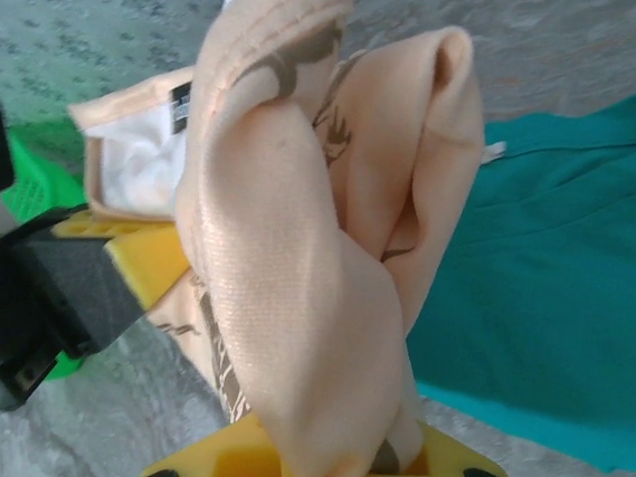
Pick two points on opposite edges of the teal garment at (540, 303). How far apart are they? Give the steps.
Physical size ≈ 14.6 cm
Endpoints: (540, 114), (540, 442)
Size in the image = 442 - 114 = 328 px
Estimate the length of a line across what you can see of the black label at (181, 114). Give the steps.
Physical size ≈ 1.8 cm
Endpoints: (181, 85), (181, 131)
Size in the image = 131 - 85 = 46 px
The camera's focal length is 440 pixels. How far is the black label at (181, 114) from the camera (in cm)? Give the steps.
Depth = focal length * physical size / size in the image = 440 * 1.8 / 46 = 17.2 cm
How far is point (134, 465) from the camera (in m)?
0.404
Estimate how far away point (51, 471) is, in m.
0.517
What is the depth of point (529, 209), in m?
0.185
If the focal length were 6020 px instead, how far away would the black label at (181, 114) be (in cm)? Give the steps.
Depth = focal length * physical size / size in the image = 6020 * 1.8 / 46 = 235.6 cm
